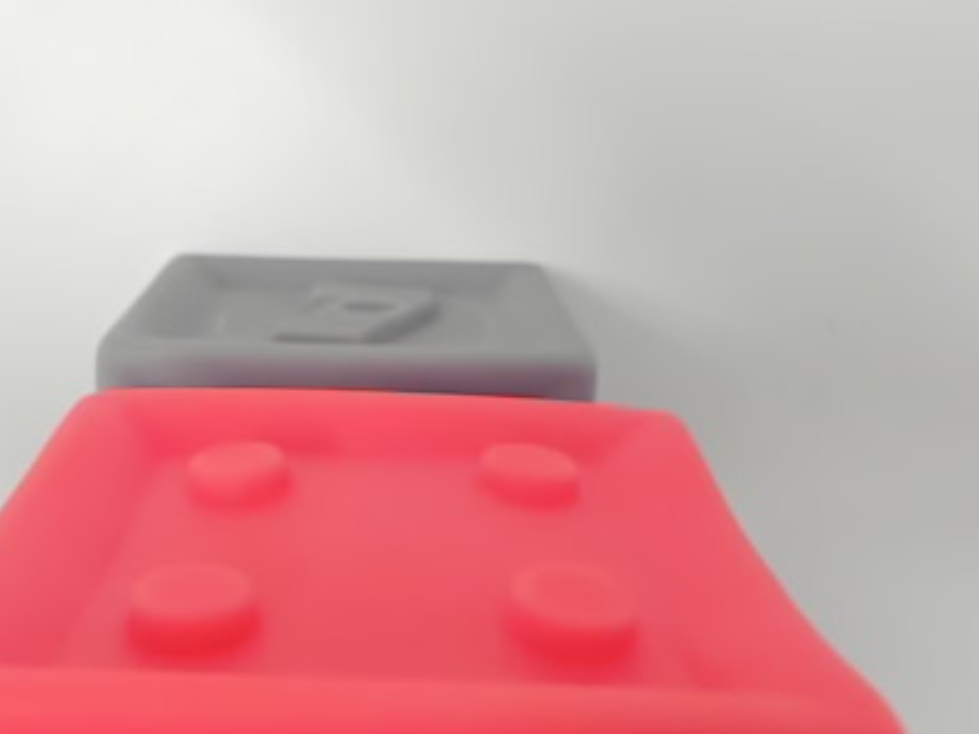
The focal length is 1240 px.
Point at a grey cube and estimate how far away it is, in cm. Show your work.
Pixel: (217, 322)
Endpoints: (119, 320), (578, 332)
Size in pixels = sqrt((578 - 119)**2 + (332 - 320)**2) = 459 px
Physical size ~ 5.4 cm
Depth = focal length * physical size / size in pixels = 1240 * 5.4 / 459 = 14.6 cm
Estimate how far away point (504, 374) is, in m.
0.132
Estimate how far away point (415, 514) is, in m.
0.088
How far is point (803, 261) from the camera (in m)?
0.181
